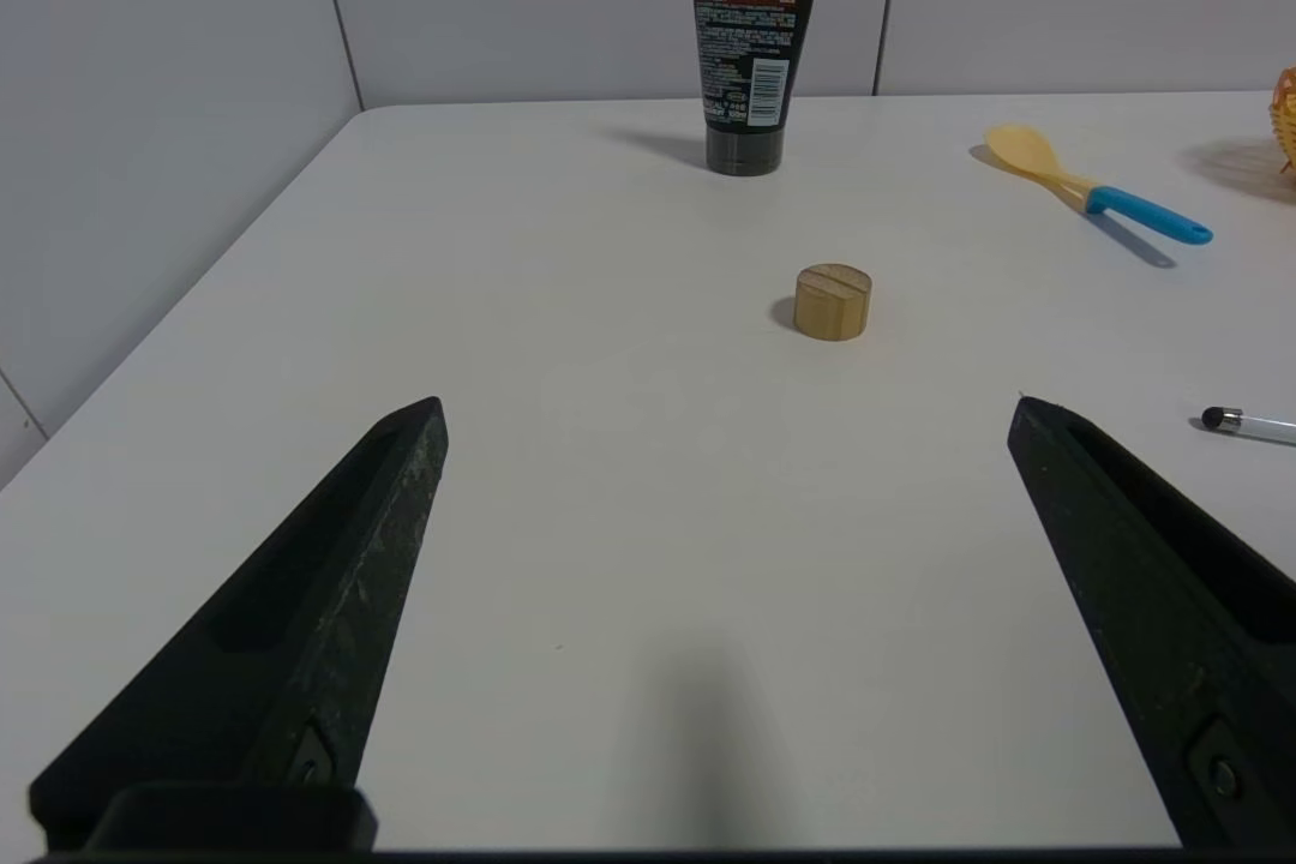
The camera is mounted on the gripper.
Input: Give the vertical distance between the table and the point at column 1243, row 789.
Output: 11.1 centimetres
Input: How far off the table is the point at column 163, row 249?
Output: 1.7 centimetres
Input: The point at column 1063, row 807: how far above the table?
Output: 0.0 centimetres
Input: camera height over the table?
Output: 18.7 centimetres
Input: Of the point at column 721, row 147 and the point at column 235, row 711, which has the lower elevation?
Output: the point at column 721, row 147
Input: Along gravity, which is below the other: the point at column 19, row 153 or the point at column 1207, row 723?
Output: the point at column 19, row 153
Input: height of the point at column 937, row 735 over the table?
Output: 0.0 centimetres
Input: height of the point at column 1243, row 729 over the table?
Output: 11.6 centimetres
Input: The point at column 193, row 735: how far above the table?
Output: 12.7 centimetres
